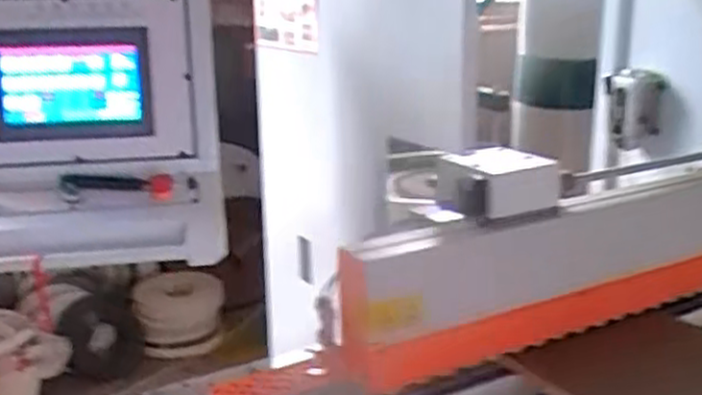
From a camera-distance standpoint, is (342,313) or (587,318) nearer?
(342,313)

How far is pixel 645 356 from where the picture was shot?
1.30 m

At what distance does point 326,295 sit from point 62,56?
61.2 cm

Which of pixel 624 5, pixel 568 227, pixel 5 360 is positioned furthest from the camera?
pixel 5 360

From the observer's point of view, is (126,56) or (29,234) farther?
(126,56)

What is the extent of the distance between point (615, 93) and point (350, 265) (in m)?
0.93

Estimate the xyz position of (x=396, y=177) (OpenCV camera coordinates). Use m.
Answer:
(0.143, -0.064, 2.428)

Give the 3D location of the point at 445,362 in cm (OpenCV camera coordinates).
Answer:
(14.8, 25.9, 119.6)

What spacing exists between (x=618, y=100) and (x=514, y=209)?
0.63 meters

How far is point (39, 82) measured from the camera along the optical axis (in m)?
1.24

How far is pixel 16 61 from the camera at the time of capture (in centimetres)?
124.2

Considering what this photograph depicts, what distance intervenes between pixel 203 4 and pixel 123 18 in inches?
5.38

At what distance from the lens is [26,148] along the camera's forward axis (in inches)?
50.90

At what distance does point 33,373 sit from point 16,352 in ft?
0.33

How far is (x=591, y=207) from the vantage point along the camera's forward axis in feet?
4.30

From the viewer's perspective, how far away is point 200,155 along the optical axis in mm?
1335

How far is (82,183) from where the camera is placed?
124.2 centimetres

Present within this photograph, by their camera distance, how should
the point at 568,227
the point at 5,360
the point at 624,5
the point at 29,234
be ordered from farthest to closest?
1. the point at 5,360
2. the point at 624,5
3. the point at 568,227
4. the point at 29,234

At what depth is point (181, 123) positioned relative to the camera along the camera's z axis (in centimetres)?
135.2

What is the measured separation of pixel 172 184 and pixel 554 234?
0.64 m

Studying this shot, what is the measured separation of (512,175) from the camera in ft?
4.11

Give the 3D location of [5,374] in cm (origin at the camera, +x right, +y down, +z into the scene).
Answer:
(-118.5, 60.6, 259.6)

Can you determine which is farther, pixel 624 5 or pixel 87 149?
pixel 624 5
